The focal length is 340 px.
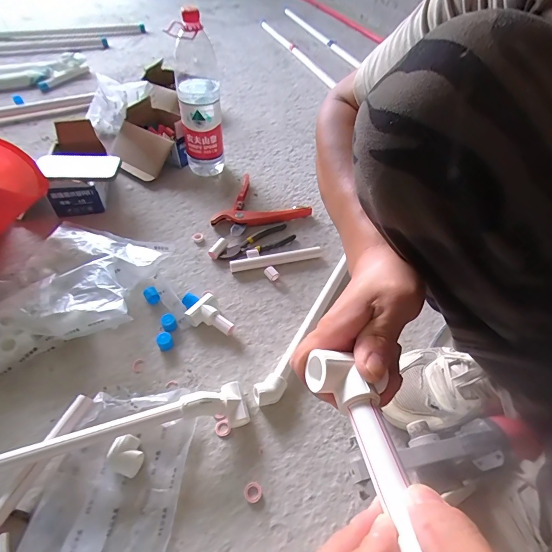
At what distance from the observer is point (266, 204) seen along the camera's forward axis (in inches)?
30.65

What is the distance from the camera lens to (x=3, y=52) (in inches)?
45.82

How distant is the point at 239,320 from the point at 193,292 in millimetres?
101

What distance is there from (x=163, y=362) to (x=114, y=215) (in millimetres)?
362

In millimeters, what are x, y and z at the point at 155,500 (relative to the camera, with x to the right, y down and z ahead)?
(-145, 270, 414)

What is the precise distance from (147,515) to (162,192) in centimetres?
62.2

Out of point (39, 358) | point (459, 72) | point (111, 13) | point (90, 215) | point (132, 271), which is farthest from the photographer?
point (111, 13)

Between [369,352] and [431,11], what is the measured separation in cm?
27.0

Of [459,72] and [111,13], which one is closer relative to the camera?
[459,72]

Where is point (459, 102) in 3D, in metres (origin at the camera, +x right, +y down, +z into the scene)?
(0.093, -0.088, 0.175)

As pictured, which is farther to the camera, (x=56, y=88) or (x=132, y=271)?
(x=56, y=88)

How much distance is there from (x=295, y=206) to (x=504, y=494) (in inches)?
22.82

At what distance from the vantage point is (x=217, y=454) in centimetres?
44.9

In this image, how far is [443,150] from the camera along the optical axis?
0.19 meters

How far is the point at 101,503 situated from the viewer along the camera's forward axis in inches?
16.13

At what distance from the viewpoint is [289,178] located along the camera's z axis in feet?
2.77

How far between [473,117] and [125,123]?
2.932 feet

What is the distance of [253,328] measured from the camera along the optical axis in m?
0.57

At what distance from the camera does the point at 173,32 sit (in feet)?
2.21

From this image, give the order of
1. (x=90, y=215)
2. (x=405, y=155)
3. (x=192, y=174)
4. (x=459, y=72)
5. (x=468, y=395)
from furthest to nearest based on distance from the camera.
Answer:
(x=192, y=174)
(x=90, y=215)
(x=468, y=395)
(x=405, y=155)
(x=459, y=72)

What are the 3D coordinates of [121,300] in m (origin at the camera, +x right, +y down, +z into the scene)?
(-0.229, 0.036, 0.509)

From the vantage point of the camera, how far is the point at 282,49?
1.49 meters

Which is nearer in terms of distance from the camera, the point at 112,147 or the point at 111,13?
the point at 112,147
